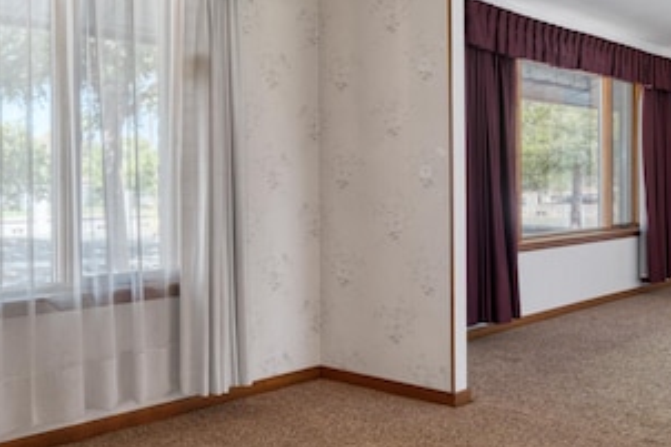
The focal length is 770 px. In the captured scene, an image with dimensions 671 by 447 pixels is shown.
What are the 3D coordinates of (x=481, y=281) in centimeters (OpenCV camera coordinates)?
(101, 40, 571)

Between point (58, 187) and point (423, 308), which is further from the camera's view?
point (423, 308)

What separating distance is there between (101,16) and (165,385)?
5.81 ft

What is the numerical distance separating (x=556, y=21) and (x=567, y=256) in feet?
6.61

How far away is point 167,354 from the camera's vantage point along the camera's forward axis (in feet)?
12.1

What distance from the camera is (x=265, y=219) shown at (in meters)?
4.22

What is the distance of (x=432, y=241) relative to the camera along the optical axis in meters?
4.13

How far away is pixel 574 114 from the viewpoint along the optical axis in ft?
24.6

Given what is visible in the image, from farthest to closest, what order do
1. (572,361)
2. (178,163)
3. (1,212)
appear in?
(572,361) → (178,163) → (1,212)

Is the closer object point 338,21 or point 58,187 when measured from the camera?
point 58,187

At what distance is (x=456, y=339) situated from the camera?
4.14 m

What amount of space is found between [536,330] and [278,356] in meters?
2.66

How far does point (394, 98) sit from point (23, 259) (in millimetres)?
2148

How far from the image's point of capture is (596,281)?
751 cm

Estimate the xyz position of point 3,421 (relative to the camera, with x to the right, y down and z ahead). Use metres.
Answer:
(-1.37, 0.82, 3.04)

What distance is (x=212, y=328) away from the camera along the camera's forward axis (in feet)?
12.3

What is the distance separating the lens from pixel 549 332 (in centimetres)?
616

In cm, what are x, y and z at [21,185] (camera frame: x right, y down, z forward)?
(-130, -15, 302)

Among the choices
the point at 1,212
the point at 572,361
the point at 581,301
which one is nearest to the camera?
the point at 1,212

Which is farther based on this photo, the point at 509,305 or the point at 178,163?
the point at 509,305

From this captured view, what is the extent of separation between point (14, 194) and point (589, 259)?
5684 millimetres

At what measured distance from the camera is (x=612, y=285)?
25.5 ft

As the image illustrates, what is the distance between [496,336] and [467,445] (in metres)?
2.51
